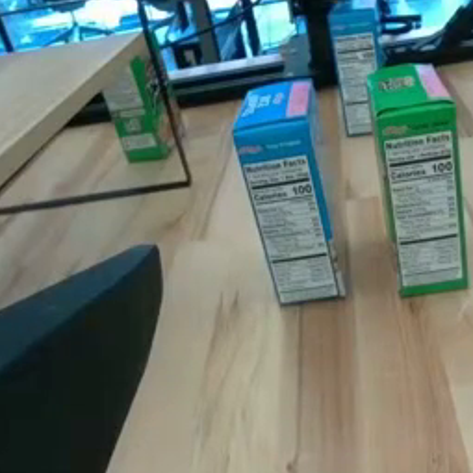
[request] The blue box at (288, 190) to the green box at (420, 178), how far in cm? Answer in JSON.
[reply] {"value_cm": 7.7}
